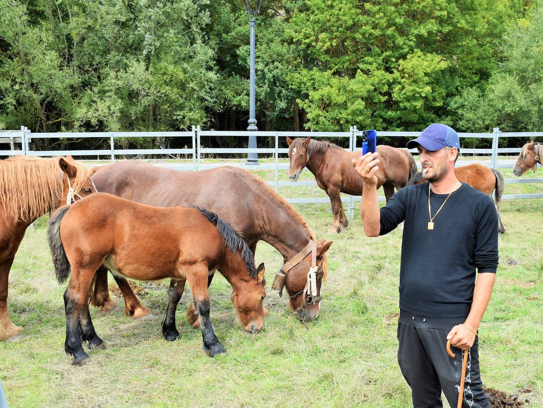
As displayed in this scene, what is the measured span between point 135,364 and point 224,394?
1.05 meters

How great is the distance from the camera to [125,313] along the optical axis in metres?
5.41

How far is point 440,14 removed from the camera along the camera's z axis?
21237 mm

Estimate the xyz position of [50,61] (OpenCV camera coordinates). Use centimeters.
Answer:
(-876, -565, 1815)

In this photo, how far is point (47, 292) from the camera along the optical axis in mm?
6023

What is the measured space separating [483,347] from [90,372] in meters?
3.64

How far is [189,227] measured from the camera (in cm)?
442

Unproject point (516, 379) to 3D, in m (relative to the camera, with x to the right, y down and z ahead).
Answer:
(2.01, 1.43, 3.79)

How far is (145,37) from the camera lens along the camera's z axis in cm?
1972

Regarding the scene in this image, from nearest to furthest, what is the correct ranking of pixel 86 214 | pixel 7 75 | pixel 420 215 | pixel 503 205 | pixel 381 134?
1. pixel 420 215
2. pixel 86 214
3. pixel 381 134
4. pixel 503 205
5. pixel 7 75

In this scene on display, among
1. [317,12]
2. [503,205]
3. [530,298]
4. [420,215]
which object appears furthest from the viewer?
[317,12]

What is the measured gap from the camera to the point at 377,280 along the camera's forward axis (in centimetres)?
646

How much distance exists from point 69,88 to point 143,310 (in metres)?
16.7

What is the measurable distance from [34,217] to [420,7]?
21534mm

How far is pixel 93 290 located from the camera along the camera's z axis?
544 centimetres

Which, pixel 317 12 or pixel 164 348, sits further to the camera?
pixel 317 12

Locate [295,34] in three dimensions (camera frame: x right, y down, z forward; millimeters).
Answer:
(1221, -8478, 22995)

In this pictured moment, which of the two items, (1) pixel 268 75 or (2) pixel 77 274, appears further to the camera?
(1) pixel 268 75

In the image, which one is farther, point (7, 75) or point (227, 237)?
point (7, 75)

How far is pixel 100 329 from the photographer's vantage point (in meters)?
5.01

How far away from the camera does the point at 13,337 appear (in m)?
4.72

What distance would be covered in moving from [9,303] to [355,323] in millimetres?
4212

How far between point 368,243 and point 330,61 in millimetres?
16742
